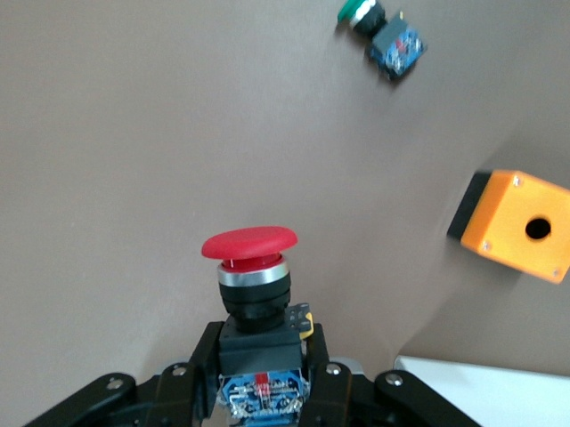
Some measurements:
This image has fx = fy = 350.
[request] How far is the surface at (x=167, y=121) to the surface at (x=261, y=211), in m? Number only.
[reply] 0.128
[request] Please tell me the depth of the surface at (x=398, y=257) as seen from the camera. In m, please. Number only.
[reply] 0.354
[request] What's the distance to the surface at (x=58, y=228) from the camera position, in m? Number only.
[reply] 0.361
